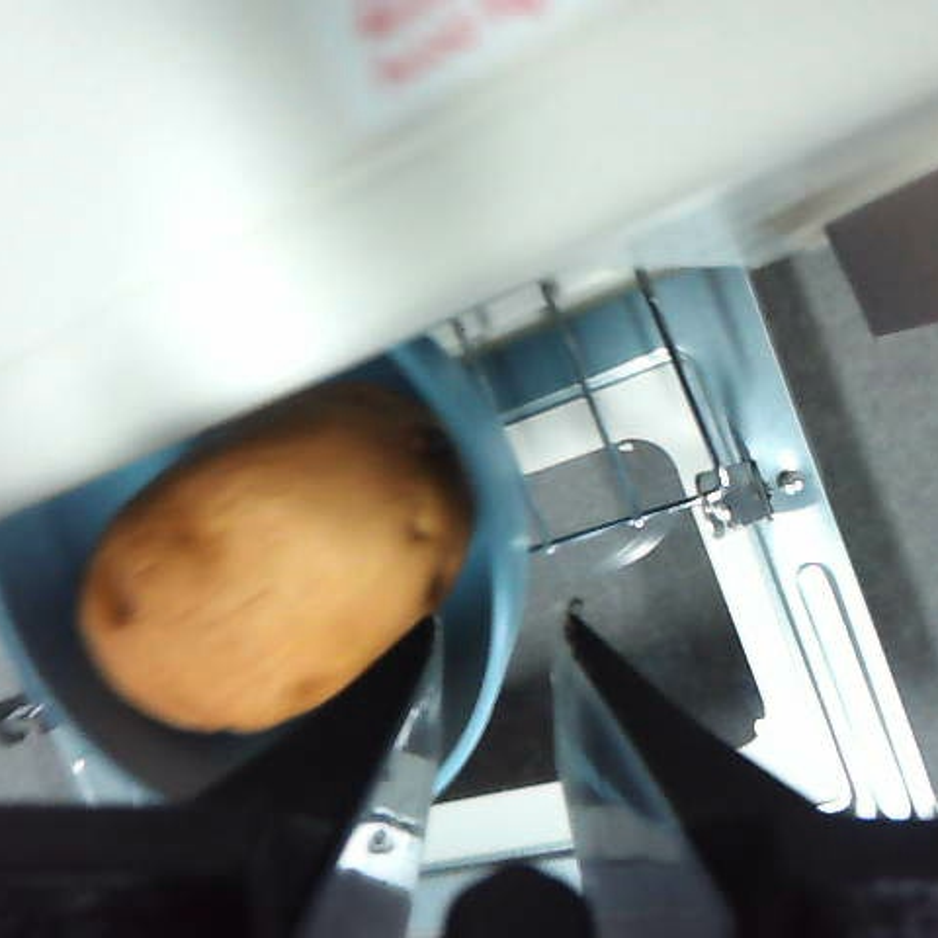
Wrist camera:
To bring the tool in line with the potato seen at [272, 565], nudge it left.
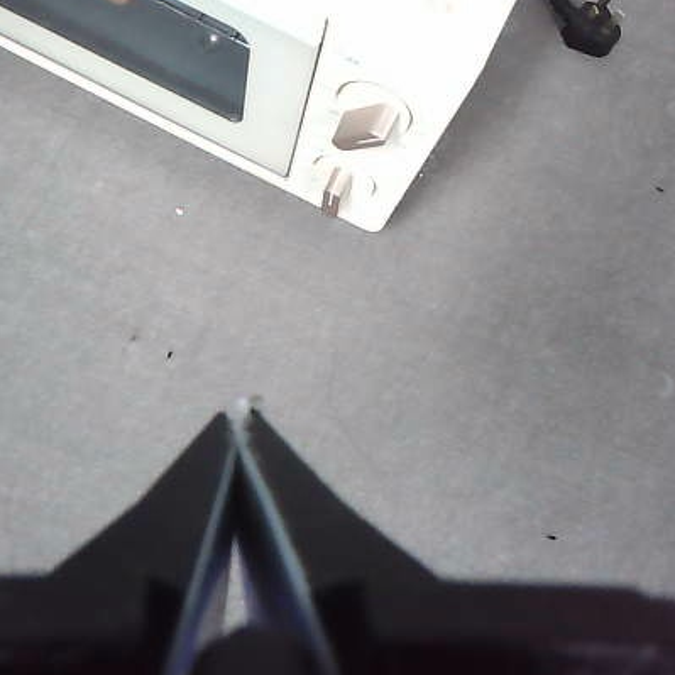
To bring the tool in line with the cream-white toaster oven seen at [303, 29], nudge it right.
